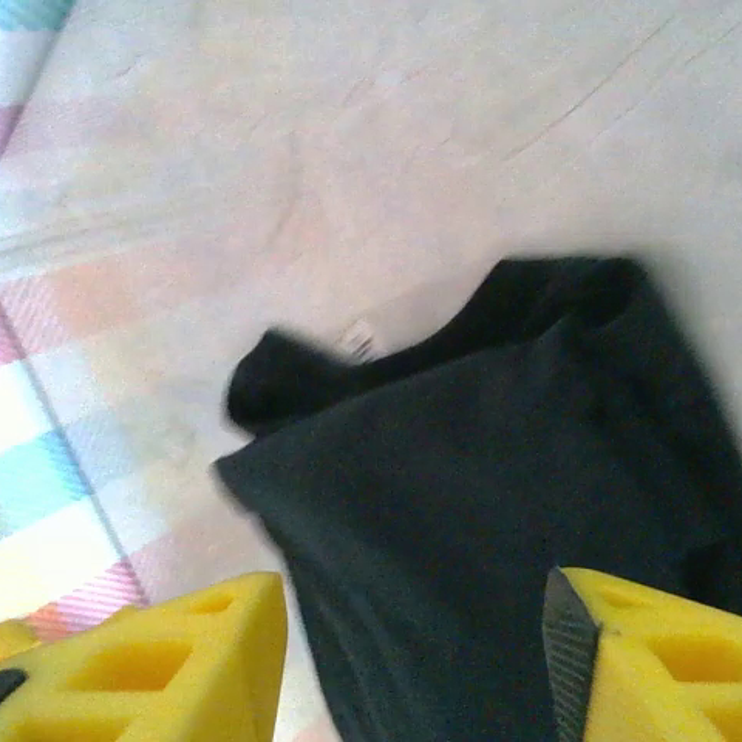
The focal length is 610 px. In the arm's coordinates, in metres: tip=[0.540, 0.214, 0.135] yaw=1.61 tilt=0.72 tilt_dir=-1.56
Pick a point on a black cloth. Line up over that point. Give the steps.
Black cloth: at (421, 479)
Where the gripper would land: (664, 379)
Offset right in the picture ≈ -0.071 m
Offset up in the picture ≈ -0.054 m
Picture right, in the arm's axes = (cos(yaw), sin(yaw)) = (cos(1.61), sin(1.61)) = (-0.039, 0.999)
Picture up, in the arm's axes = (-sin(yaw), cos(yaw)) = (-0.999, -0.039)
Move = offset right × picture right + offset up × picture up = -0.071 × (-0.039, 0.999) + (-0.054) × (-0.999, -0.039) = (0.057, -0.069) m
Goal = tip + move = (0.540, 0.214) + (0.057, -0.069) = (0.597, 0.145) m
Distance to move = √(0.057² + (-0.069)²) = 0.089 m
Lined up already (within 0.02 m)? 0.089 ≥ 0.02, so no
